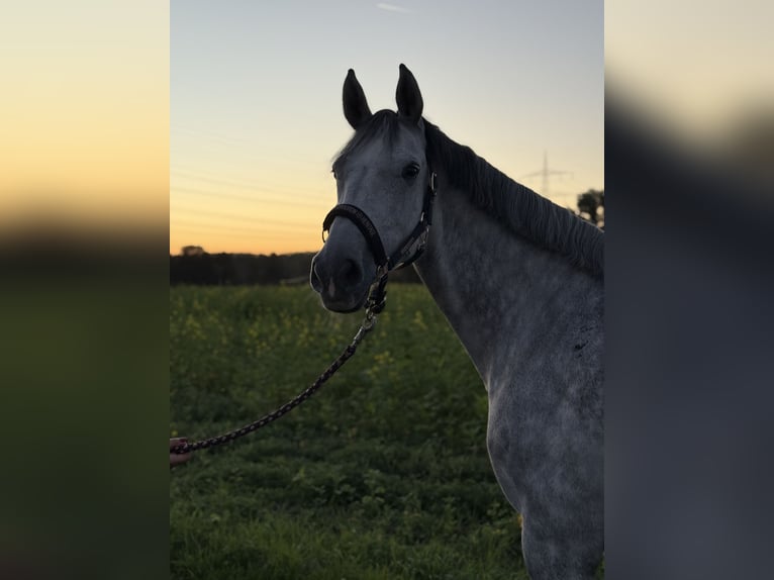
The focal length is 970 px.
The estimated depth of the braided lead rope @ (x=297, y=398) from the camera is 2885 millimeters.
